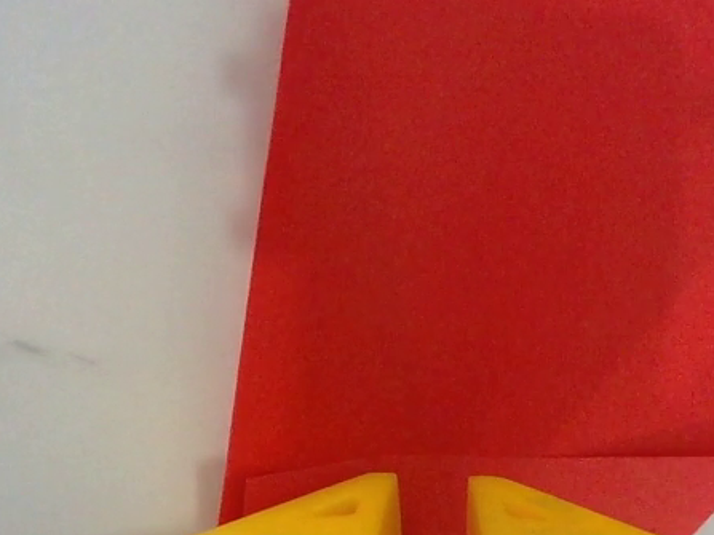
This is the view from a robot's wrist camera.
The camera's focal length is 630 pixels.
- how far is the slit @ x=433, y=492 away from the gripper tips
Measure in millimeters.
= 2
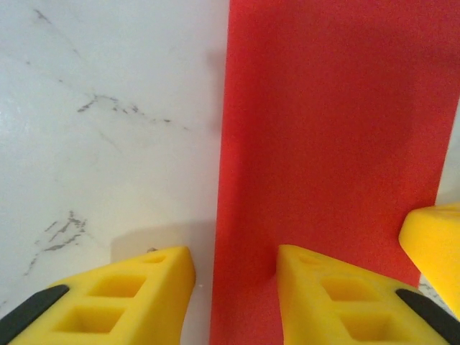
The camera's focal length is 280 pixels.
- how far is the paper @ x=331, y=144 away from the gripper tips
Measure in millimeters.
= 52
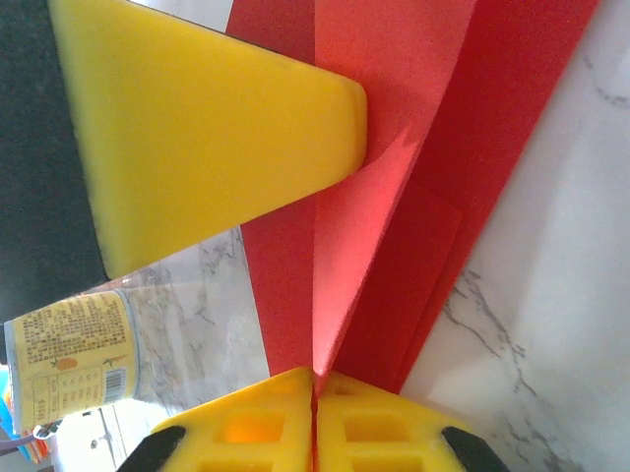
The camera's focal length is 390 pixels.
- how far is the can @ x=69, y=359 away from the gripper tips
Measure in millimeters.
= 189
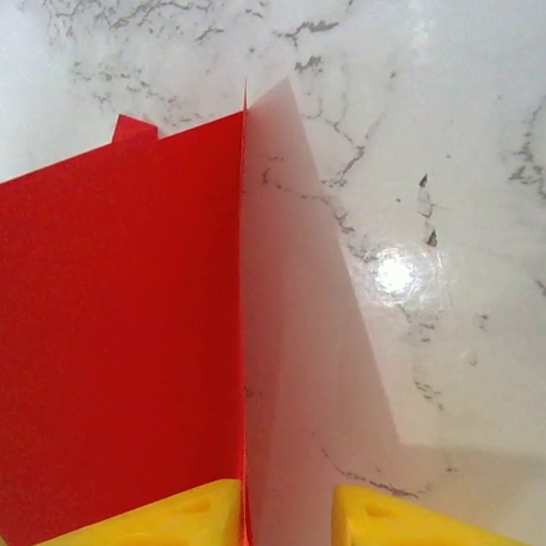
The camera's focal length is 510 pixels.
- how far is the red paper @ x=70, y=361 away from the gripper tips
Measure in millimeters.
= 68
